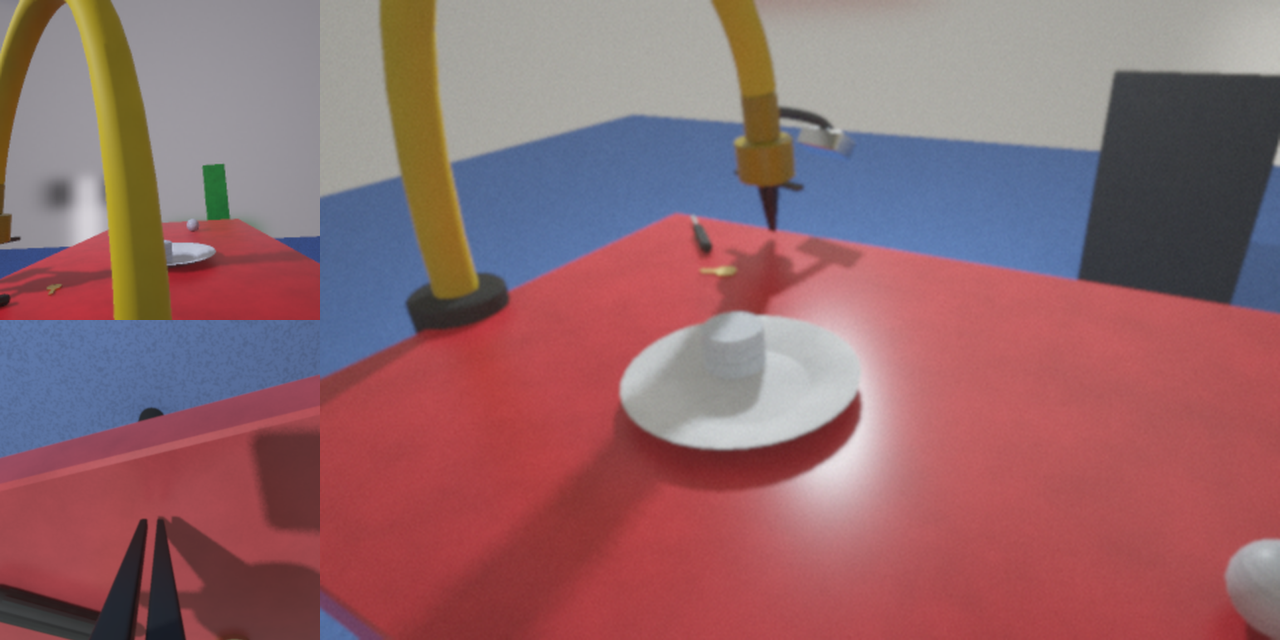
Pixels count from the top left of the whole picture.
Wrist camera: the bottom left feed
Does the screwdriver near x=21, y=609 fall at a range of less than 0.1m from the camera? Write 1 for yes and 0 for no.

0

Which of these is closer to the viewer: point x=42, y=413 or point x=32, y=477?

point x=32, y=477

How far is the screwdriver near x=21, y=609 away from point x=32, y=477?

0.071m

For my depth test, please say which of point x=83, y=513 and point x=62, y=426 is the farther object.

point x=62, y=426

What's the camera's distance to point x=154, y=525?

0.120m

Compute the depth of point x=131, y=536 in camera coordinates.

0.124m

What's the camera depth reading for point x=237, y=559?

0.129m

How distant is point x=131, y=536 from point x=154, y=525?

0.012m

